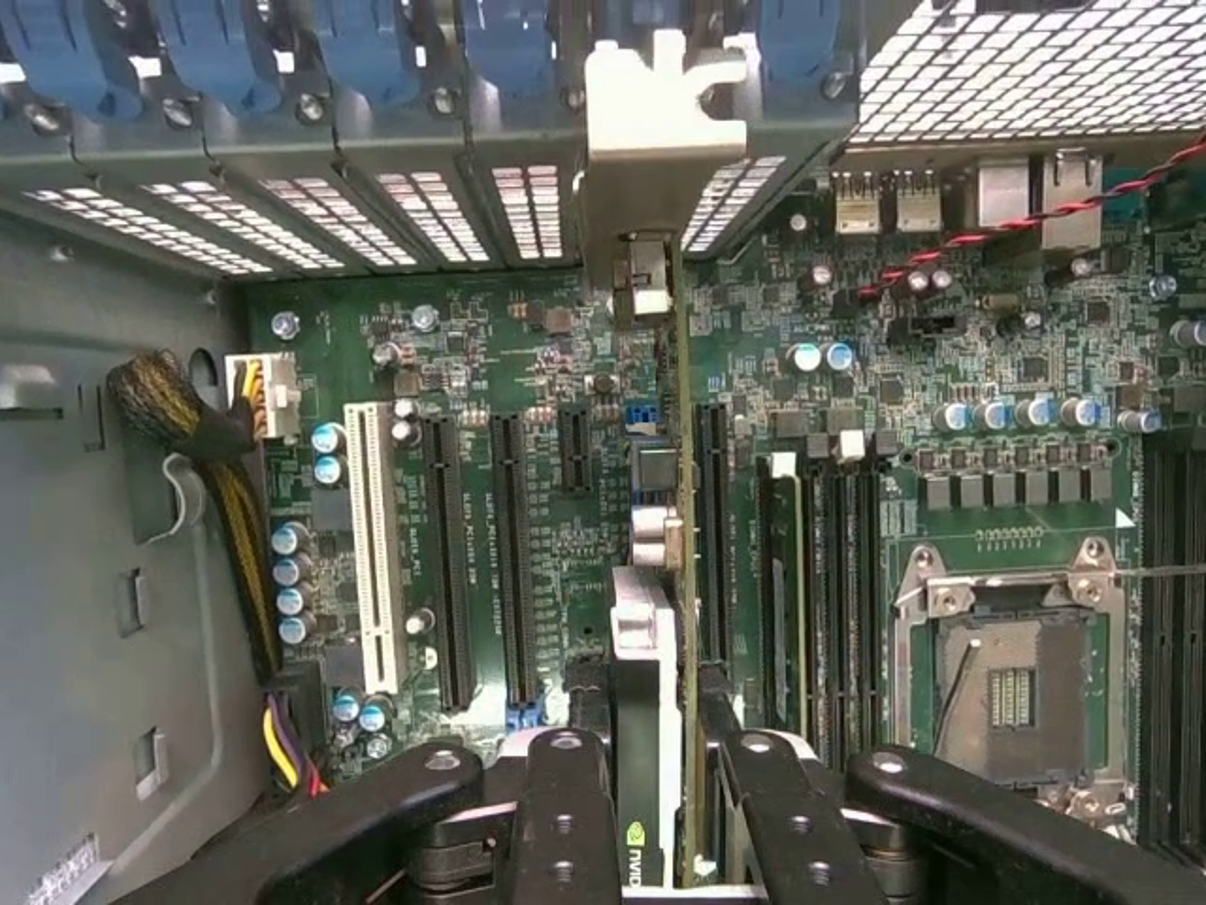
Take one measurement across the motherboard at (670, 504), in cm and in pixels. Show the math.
Actual span ≈ 28.6 cm
Endpoints: (270, 490), (1180, 522)
Apparent span = √((1180 − 270)² + (522 − 490)²) = 911 px
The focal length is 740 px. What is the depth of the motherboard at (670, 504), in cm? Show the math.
Depth = focal length × actual span ÷ apparent span = 740 × 28.6 ÷ 911 = 23.2 cm
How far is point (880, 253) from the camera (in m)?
0.23
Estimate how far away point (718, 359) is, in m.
0.23
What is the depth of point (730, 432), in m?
0.23
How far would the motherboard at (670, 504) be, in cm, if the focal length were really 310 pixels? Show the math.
Depth = focal length × actual span ÷ apparent span = 310 × 28.6 ÷ 911 = 9.7 cm
